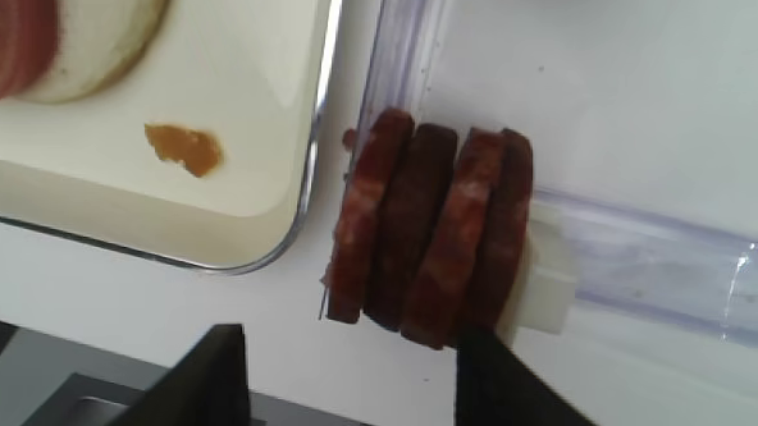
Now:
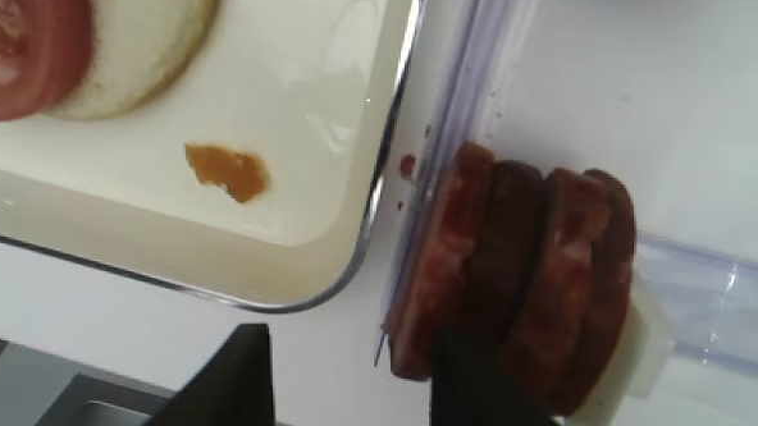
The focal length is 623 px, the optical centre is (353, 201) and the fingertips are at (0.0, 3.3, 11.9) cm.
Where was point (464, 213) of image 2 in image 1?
[375, 162]
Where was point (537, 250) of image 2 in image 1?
[443, 194]
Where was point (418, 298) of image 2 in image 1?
[338, 239]
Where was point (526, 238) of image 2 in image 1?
[432, 183]
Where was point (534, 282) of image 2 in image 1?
[439, 221]
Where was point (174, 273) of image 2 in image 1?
[141, 243]
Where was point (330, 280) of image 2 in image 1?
[276, 243]
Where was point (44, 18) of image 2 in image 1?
[11, 11]
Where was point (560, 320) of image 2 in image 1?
[457, 250]
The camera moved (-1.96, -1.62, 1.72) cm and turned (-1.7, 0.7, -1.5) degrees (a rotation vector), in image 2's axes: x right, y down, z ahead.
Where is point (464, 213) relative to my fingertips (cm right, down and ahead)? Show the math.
Same point in image 1: (375, 162)
Lens distortion: small
With the camera's turn undone = (375, 162) rotated by (1.7, -0.7, 1.5) degrees = (369, 144)
Disparity in x = 369 − 464 = -95 px
Pixels from centre = 369 − 353 = 16 px
Depth = (focal length × move right − pixels from centre × move ahead) ÷ disparity = (623 × (-1.96) − 16 × 1.72) ÷ (-95) = (-1221.08 − 27.52) ÷ (-95) = -1248.6 ÷ (-95) = 13.1 cm
Right of the camera = (x − centre x) × depth ÷ focal length = (464 − 353) × 13.1 ÷ 623 = 2.3 cm
Down from the camera = (y − centre y) × depth ÷ focal length = (213 − 201) × 13.1 ÷ 623 = 0.3 cm
From the fingertips = (right, down, depth) − fingertips = (2.3, 0.3, 13.1) − (0.0, 3.3, 11.9) = (2.3, -3.0, 1.2) cm
Between the fingers? no
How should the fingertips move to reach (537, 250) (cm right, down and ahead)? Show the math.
Same point in image 1: (443, 194)
Lens distortion: small
With the camera's turn undone = (443, 194) rotated by (1.7, -0.7, 1.5) degrees = (436, 178)
Disparity in x = 436 − 537 = -101 px
Pixels from centre = 436 − 353 = 83 px
Depth = (focal length × move right − pixels from centre × move ahead) ÷ disparity = (623 × (-1.96) − 83 × 1.72) ÷ (-101) = (-1221.08 − 142.76) ÷ (-101) = -1363.84 ÷ (-101) = 13.5 cm
Right of the camera = (x − centre x) × depth ÷ focal length = (537 − 353) × 13.5 ÷ 623 = 4.0 cm
Down from the camera = (y − centre y) × depth ÷ focal length = (250 − 201) × 13.5 ÷ 623 = 1.1 cm
From the fingertips = (right, down, depth) − fingertips = (4.0, 1.1, 13.5) − (0.0, 3.3, 11.9) = (4.0, -2.2, 1.6) cm
Between the fingers? no
